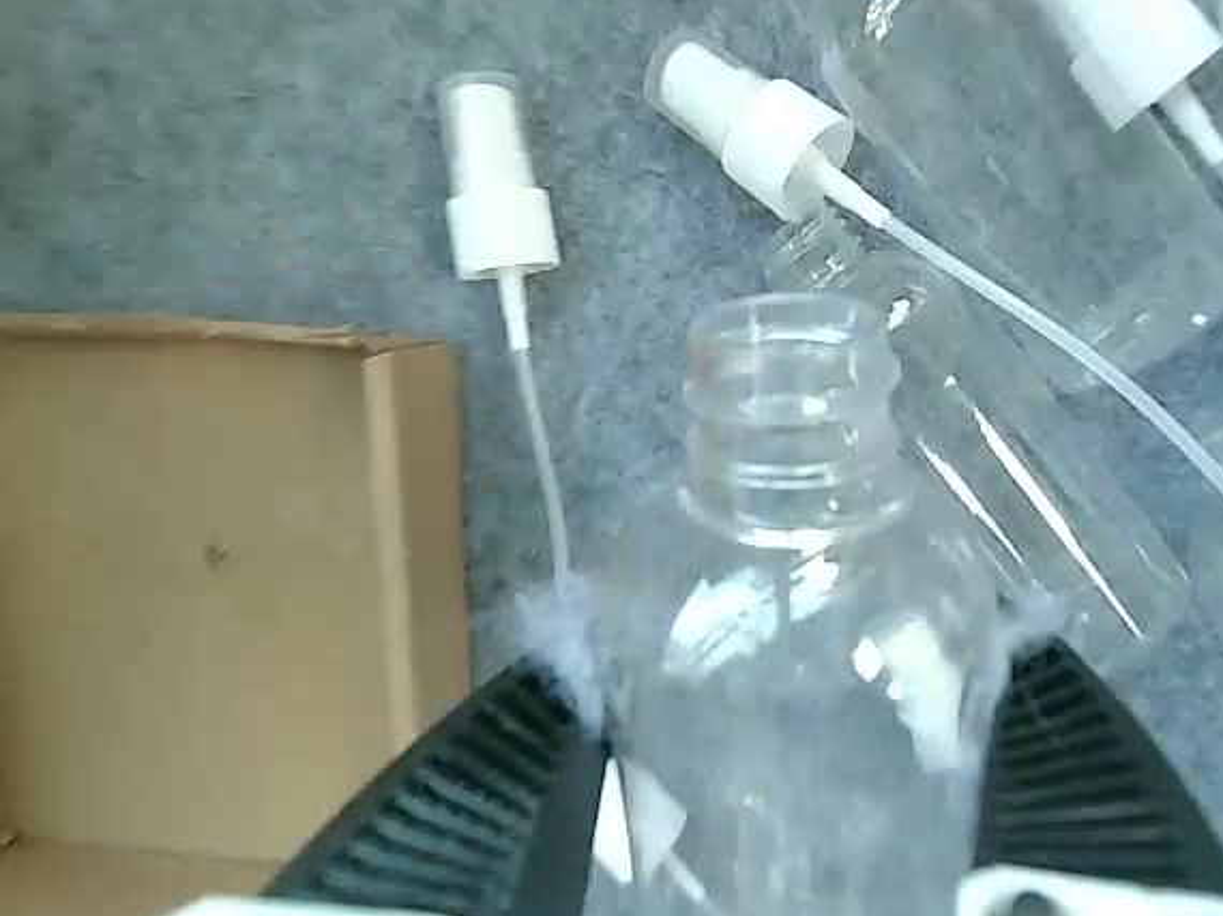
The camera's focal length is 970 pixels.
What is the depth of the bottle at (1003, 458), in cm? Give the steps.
Real size ≈ 12.3 cm
Opposite edges: (822, 215), (1144, 647)
Apparent size = sqrt((1144 - 822)^2 + (647 - 215)^2) = 539 px
Depth = focal length * real size / apparent size = 970 * 12.3 / 539 = 22.1 cm
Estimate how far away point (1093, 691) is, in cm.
10.6
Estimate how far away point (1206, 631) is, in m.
0.222
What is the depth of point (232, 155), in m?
0.228
